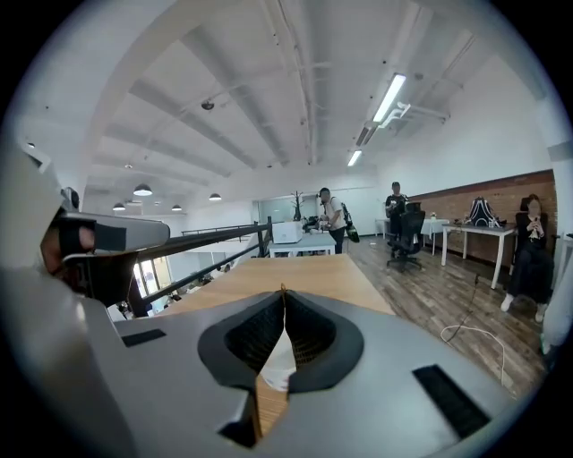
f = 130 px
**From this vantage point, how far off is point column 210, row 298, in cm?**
52.0 centimetres.

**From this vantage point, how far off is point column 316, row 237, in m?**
1.943 metres.

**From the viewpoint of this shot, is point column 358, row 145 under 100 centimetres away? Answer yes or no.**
No.

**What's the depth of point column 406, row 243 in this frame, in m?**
1.802 metres.

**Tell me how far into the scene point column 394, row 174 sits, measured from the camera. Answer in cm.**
362.4 centimetres.

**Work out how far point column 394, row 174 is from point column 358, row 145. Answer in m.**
1.941 metres.

